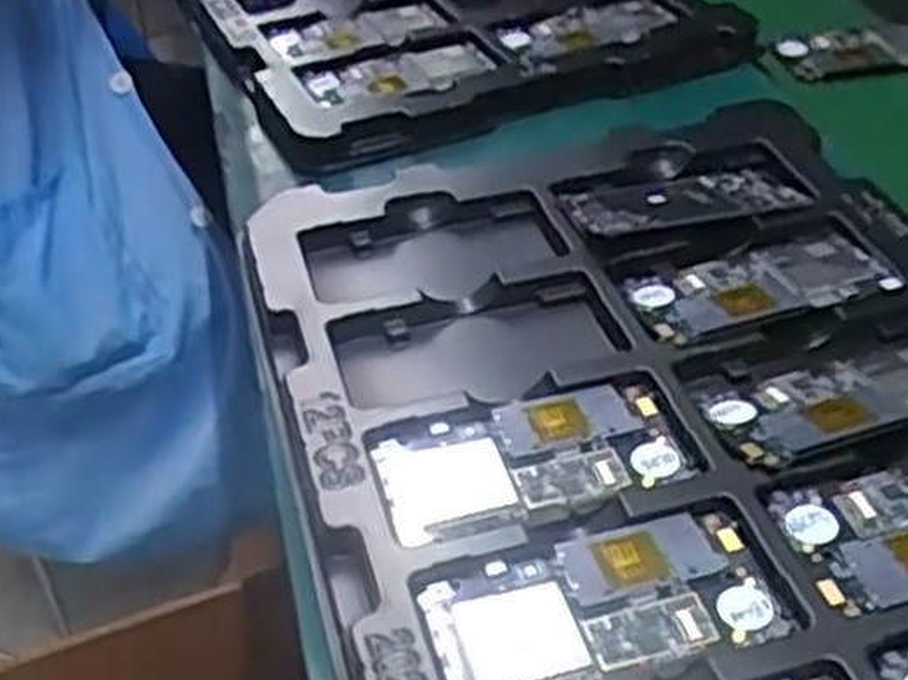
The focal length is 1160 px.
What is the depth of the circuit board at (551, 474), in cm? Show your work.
Edges: (379, 490), (672, 426)
Actual size ~ 12.7 cm
Size in the image = sqrt((672 - 379)**2 + (490 - 426)**2) = 300 px
Distance = focal length * actual size / size in the image = 1160 * 12.7 / 300 = 49.1 cm
